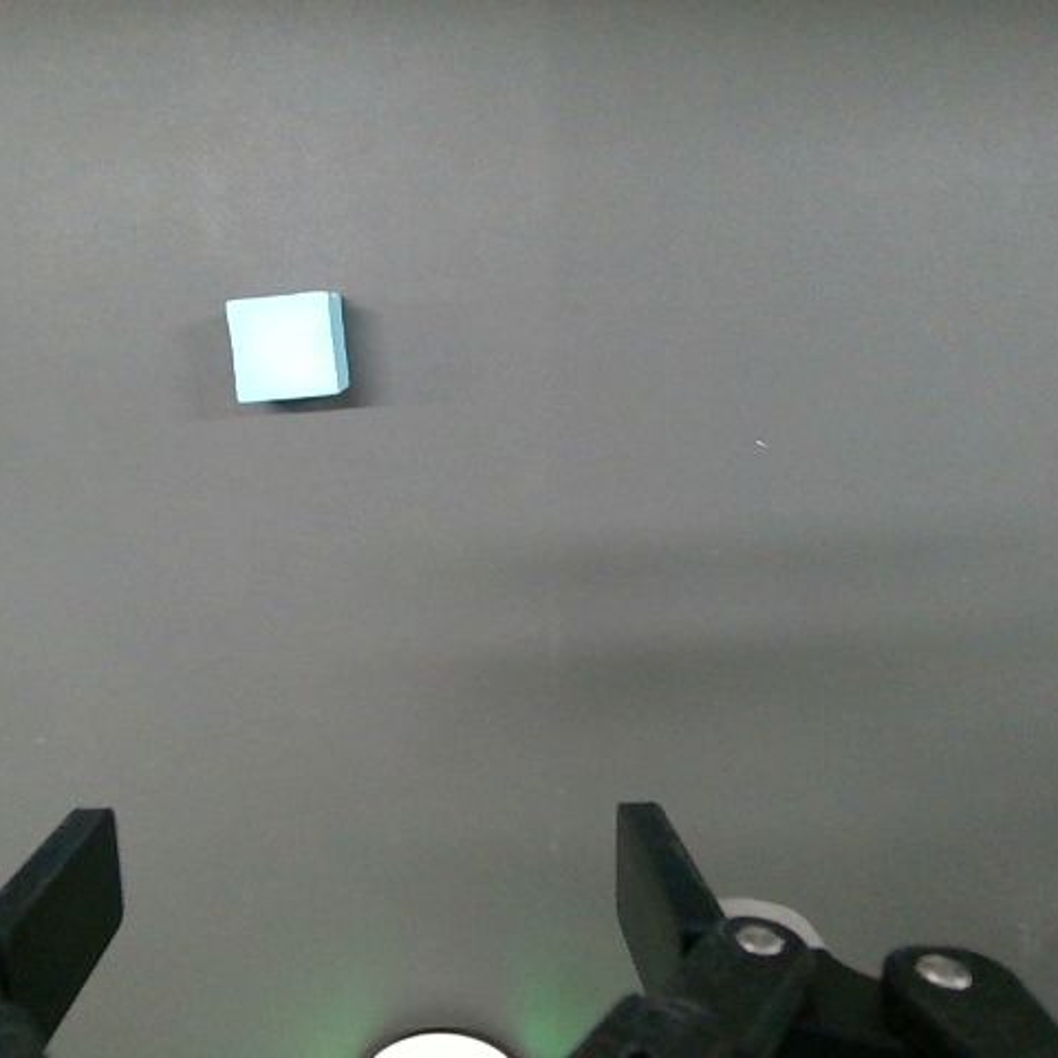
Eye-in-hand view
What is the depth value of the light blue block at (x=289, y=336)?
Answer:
I'd estimate 498 mm.
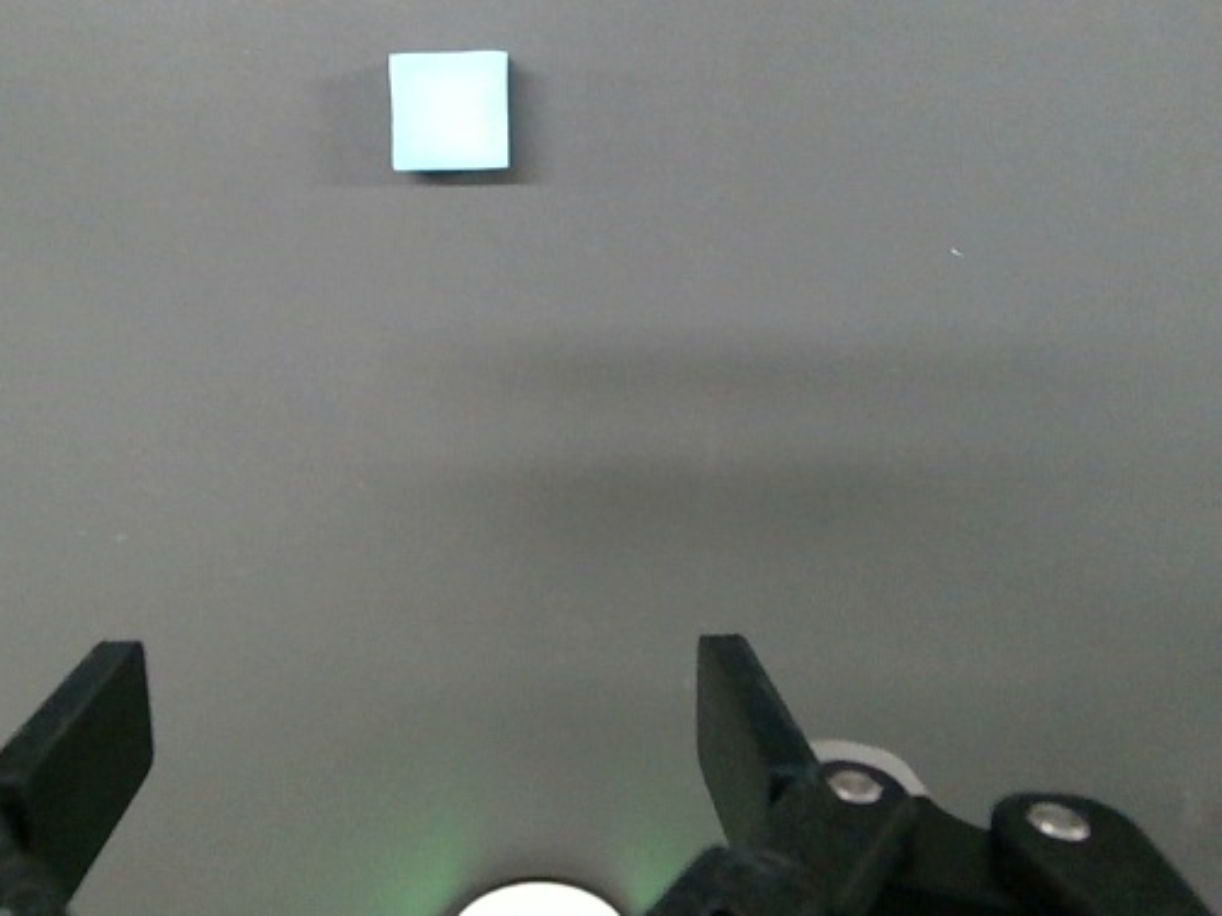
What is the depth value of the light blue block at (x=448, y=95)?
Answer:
I'd estimate 484 mm.
